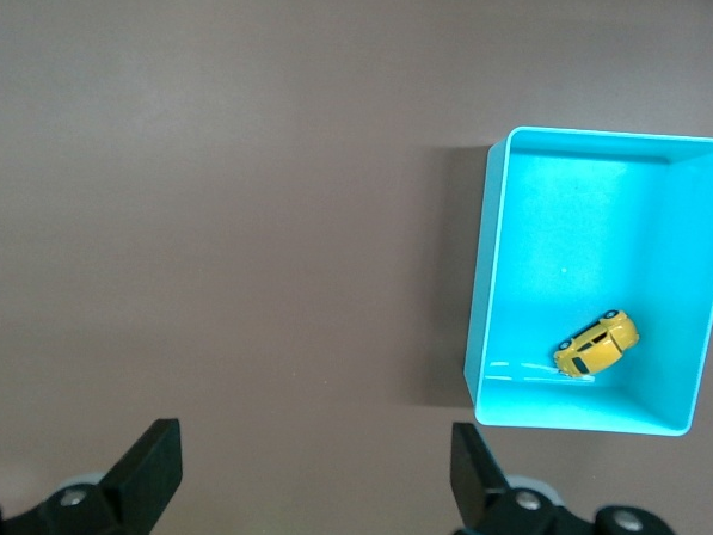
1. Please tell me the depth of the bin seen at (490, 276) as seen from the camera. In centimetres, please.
About 49.5cm from the camera.
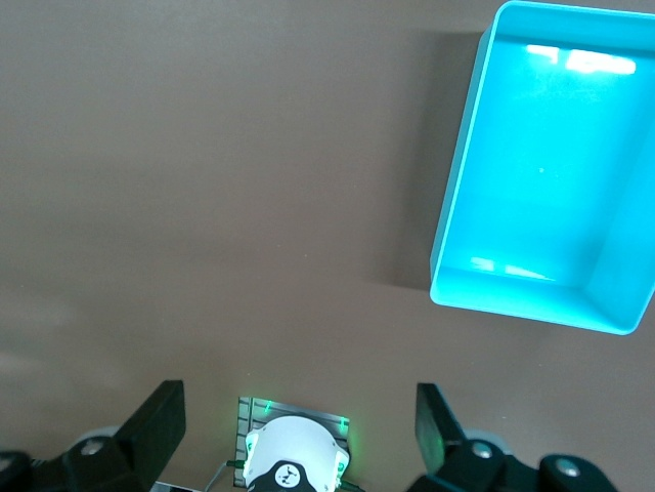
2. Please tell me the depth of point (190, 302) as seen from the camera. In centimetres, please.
About 64.3cm from the camera.
